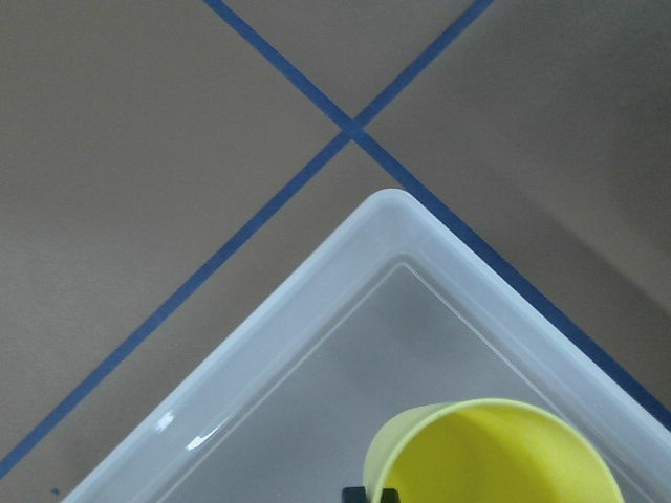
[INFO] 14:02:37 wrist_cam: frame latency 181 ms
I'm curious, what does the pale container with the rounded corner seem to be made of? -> It seems to be made of translucent whitish plastic.
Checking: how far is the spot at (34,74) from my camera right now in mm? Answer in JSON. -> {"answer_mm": 425}
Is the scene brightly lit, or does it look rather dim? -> The scene looks rather dim, with soft, muted light.
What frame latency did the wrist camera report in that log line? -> 181 ms
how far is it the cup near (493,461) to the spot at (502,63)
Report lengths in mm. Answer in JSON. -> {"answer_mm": 255}
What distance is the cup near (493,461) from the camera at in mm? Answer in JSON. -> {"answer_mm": 224}
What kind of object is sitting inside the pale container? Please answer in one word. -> Cup
